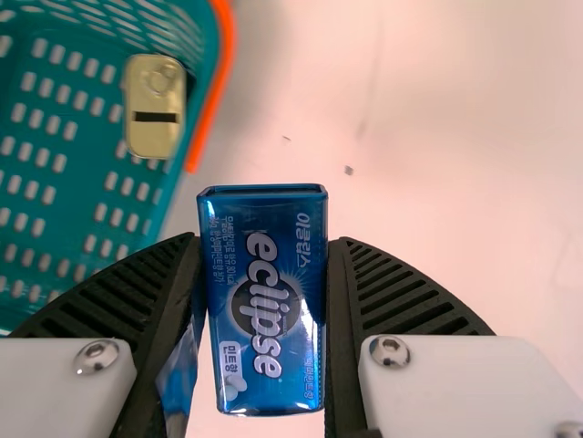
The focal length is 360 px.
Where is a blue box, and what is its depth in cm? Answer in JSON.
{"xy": [264, 233], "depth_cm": 10.8}
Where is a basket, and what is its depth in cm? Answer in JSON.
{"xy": [84, 203], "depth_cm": 39.6}
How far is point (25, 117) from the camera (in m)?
0.378
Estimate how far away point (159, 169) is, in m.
0.405
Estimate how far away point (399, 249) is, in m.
0.310
